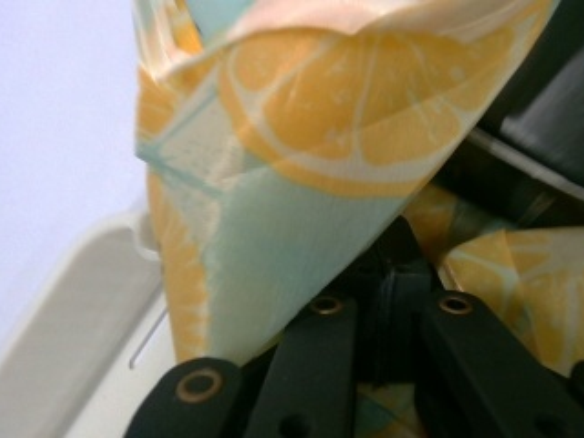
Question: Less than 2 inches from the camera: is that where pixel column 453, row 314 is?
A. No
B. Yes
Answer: A. No

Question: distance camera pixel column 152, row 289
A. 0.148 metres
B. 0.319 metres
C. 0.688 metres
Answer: A. 0.148 metres

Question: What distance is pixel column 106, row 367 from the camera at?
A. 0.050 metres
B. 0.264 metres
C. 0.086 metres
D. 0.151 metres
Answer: D. 0.151 metres

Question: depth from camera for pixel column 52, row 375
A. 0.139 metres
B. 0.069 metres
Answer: A. 0.139 metres

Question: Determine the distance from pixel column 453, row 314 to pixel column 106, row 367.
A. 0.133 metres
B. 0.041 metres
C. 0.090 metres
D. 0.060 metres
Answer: A. 0.133 metres

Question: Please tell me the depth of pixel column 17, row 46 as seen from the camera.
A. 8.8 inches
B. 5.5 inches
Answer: A. 8.8 inches

